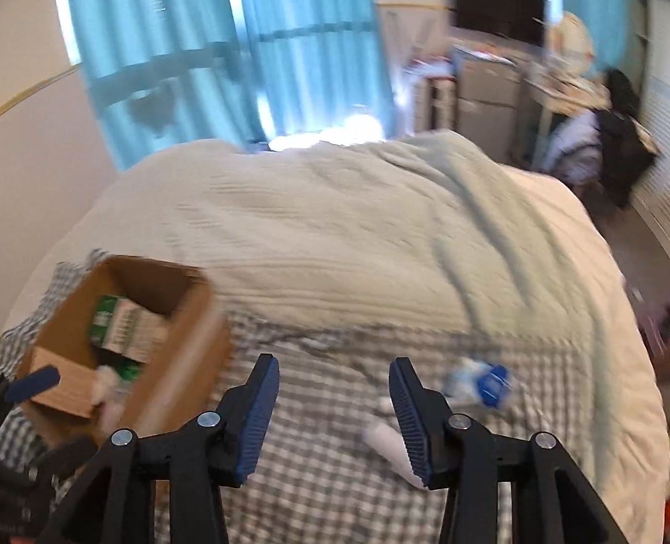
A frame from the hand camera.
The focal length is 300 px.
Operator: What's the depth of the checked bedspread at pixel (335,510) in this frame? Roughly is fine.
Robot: It's about 25cm away.
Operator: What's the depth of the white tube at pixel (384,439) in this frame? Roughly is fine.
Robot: It's about 29cm away.
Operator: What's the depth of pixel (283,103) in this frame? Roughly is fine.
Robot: It's about 220cm away.
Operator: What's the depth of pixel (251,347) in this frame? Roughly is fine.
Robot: It's about 41cm away.
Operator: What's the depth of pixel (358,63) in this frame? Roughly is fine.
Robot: It's about 188cm away.
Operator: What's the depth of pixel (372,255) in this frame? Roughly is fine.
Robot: It's about 49cm away.
